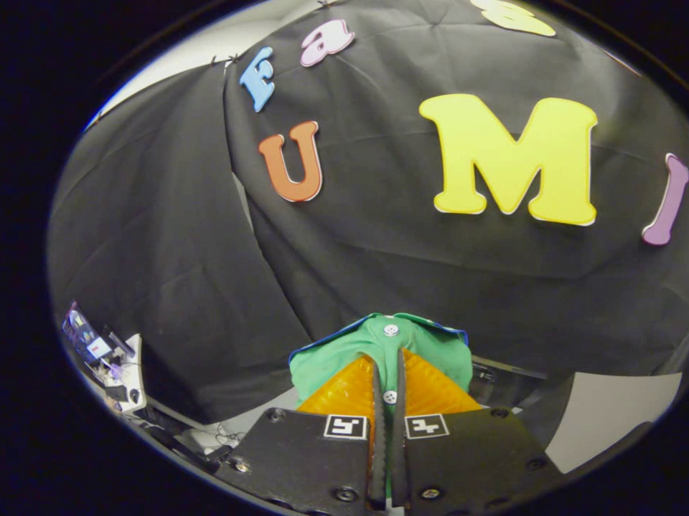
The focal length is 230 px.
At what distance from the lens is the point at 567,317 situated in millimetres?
405

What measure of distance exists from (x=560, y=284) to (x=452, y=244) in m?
0.321

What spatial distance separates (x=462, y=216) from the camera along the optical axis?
0.464 m

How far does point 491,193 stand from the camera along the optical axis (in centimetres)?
38.3

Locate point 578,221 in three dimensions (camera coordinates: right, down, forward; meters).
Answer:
(0.458, -0.091, 0.273)

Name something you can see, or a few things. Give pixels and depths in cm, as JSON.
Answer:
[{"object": "green garment", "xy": [385, 344], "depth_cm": 13.0}]

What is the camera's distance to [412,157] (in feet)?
1.476

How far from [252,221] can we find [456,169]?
89.4cm

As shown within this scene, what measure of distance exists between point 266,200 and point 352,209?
0.421 meters

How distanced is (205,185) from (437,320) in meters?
1.143

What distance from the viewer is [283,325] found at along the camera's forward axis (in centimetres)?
117.2

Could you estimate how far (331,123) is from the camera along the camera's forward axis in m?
0.513

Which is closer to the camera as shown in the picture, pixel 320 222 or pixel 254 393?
pixel 320 222

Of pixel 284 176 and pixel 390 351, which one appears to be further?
pixel 284 176

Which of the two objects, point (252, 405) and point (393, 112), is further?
point (252, 405)

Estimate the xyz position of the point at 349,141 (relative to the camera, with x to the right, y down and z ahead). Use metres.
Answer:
(-0.003, -0.339, 0.521)

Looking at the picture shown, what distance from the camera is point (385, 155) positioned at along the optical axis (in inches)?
19.23

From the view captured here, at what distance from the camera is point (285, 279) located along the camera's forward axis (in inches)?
44.13
